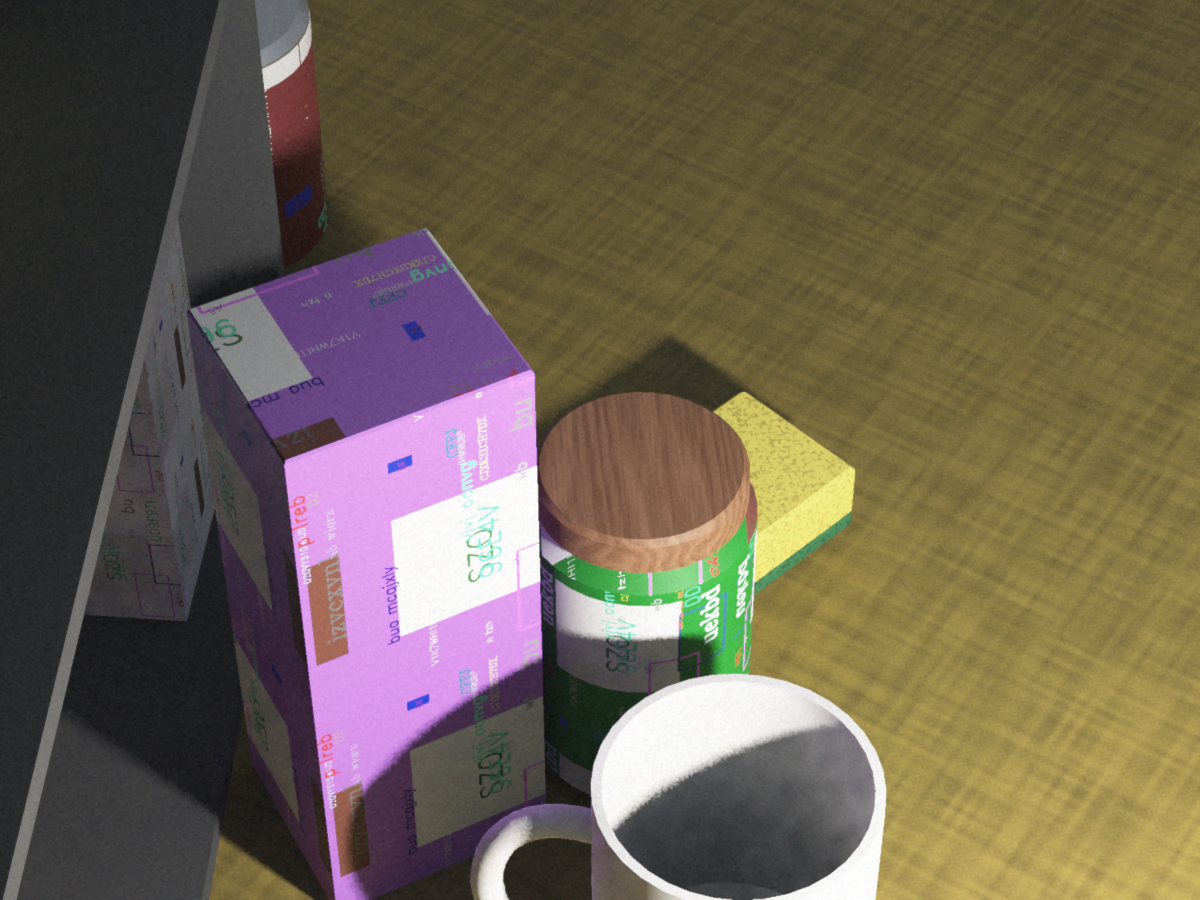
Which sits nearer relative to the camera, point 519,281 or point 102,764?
point 102,764

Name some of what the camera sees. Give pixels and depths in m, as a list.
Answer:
- jar [638, 562]: 0.870 m

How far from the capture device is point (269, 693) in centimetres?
90.2

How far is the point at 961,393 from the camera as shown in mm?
1095

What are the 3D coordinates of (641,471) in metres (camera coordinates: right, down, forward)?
(0.013, 0.007, 0.885)

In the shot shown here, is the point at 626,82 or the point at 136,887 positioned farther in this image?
the point at 626,82

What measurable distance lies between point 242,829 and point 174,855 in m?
0.029

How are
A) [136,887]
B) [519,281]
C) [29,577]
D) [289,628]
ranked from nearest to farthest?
1. [29,577]
2. [289,628]
3. [136,887]
4. [519,281]

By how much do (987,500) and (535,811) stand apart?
28.2cm

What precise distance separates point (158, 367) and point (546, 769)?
18.8 cm

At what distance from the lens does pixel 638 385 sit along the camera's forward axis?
1.099 metres

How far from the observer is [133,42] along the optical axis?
0.878 m

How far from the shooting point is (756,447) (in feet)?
3.392

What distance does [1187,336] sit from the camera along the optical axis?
111.7cm

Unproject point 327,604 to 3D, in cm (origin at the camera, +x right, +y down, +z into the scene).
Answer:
(-7.8, 4.4, 82.4)

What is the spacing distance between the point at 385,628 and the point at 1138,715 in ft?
0.945

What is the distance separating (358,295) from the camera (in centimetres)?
82.4

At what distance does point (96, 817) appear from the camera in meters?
0.942
